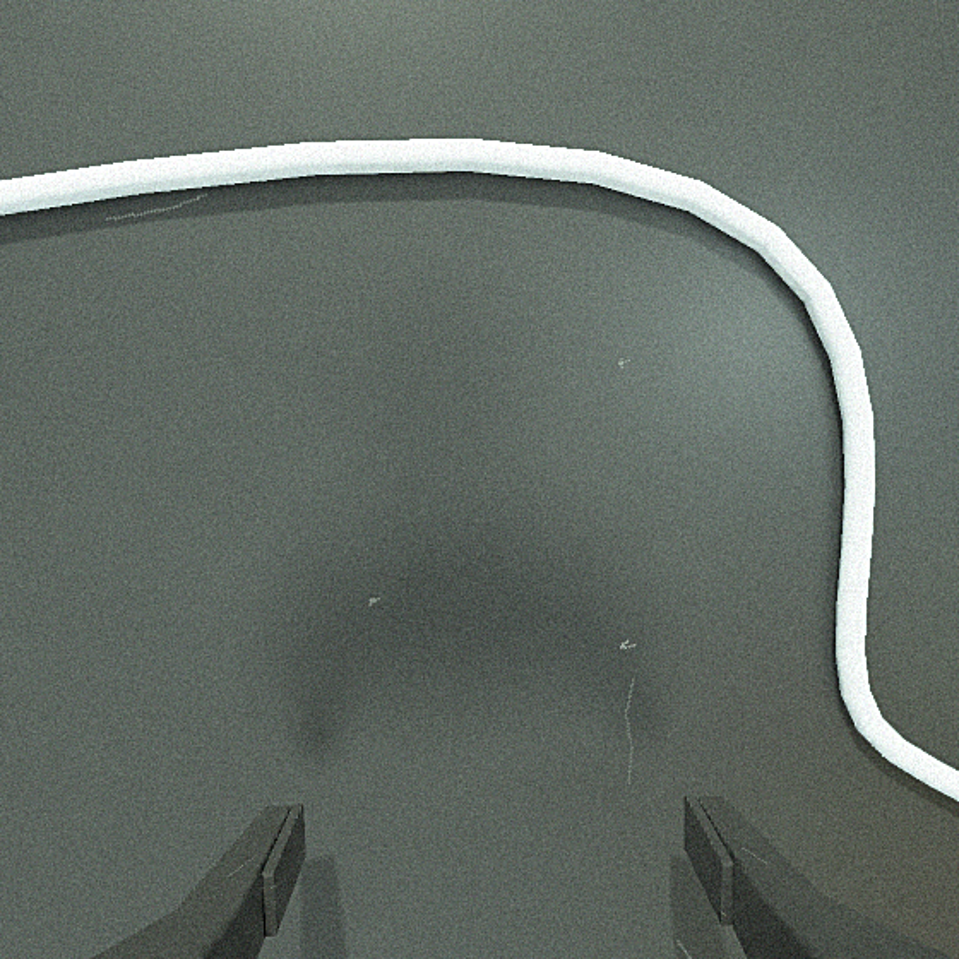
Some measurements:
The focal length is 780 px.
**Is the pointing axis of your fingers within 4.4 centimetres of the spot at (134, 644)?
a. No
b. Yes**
a

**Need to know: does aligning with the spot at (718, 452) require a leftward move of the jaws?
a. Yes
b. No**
b

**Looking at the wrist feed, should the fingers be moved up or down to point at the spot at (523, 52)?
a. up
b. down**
a

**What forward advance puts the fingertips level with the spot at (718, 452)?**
2.0 centimetres.

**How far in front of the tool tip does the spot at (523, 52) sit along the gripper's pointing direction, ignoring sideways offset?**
1.5 centimetres.

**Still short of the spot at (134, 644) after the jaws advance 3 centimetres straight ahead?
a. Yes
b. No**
b

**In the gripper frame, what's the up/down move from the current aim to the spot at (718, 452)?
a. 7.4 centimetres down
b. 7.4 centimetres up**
b

